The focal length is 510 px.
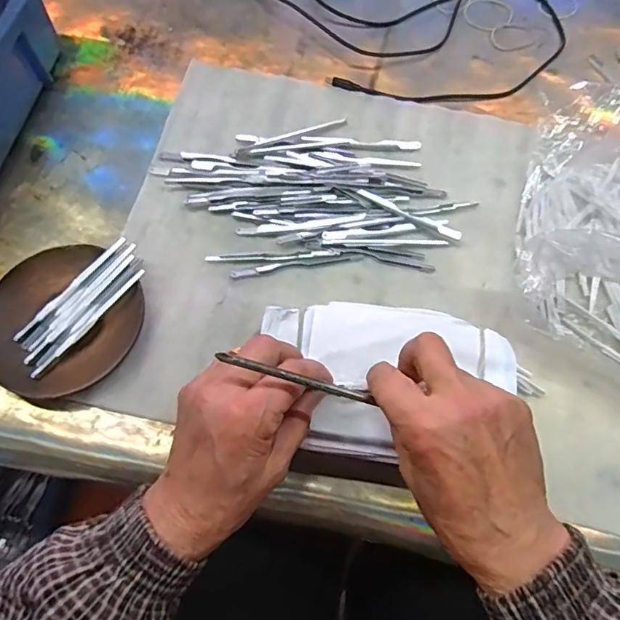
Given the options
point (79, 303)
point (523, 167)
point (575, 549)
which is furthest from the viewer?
point (523, 167)

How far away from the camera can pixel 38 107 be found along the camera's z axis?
1.554ft

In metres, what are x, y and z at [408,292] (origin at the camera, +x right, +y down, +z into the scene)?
(0.077, -0.014, 0.394)

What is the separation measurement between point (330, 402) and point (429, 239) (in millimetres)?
164

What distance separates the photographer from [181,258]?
410 millimetres

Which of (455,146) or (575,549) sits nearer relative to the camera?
(575,549)

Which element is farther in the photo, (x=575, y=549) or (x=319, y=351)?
(x=319, y=351)

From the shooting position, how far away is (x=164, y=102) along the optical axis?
471 mm

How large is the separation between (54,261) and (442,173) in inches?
12.61

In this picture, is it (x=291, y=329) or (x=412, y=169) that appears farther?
(x=412, y=169)

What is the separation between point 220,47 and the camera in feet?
1.631

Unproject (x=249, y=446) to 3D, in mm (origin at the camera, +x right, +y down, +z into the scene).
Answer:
(-30, 68, 264)

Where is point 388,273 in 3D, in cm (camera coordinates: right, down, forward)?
(6.2, -2.9, 40.0)

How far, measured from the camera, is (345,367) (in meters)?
0.333

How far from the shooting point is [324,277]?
0.402 m

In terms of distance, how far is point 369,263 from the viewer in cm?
40.2

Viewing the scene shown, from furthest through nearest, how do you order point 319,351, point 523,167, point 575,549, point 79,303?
point 523,167 → point 79,303 → point 319,351 → point 575,549

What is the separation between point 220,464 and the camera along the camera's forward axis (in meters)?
0.263

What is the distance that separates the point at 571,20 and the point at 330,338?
0.438 m

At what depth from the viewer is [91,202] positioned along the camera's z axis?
43.6cm

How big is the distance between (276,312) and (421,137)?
21.5cm

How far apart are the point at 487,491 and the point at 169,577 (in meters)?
0.163

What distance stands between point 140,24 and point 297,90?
0.185 meters
